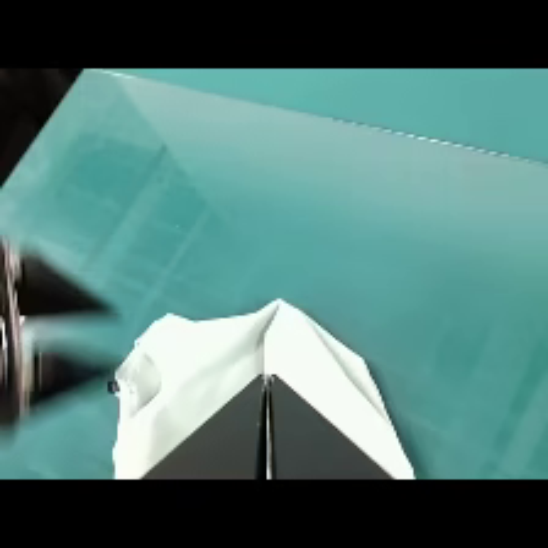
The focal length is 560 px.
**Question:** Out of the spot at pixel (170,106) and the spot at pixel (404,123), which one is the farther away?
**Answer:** The spot at pixel (170,106) is more distant.

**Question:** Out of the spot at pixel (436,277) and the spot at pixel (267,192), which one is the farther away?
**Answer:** The spot at pixel (267,192) is more distant.

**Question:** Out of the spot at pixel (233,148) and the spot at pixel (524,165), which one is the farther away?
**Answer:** The spot at pixel (233,148) is more distant.

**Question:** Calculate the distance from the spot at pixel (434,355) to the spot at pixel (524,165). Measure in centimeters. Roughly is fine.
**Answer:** Somewhere around 23 cm.

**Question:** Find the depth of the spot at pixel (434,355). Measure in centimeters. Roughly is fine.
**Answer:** I'd estimate 54 cm.

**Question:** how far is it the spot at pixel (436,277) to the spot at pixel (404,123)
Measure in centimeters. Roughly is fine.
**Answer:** Just about 20 cm.

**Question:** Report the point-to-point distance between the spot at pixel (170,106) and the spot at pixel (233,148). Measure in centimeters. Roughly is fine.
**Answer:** Estimated: 14 cm.

